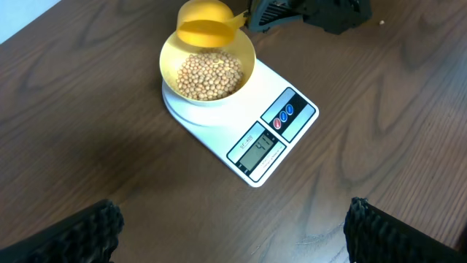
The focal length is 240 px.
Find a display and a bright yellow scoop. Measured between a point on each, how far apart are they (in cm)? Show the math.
Display: at (258, 150), depth ≈ 32.5 cm
Bright yellow scoop: at (208, 25), depth ≈ 24.4 cm
Gap across the image ≈ 14.8 cm
Depth gap = 32.5 - 24.4 = 8.1 cm
Straight-line distance = √(gap across the image² + depth gap²) = √(14.8² + 8.1²) = 16.9 cm
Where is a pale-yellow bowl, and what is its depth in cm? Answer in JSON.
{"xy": [177, 50], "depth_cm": 31.8}
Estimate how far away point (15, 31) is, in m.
0.403
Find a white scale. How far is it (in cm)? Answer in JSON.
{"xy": [250, 130], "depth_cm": 32.9}
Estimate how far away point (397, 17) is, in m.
0.427
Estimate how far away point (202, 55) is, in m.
0.336
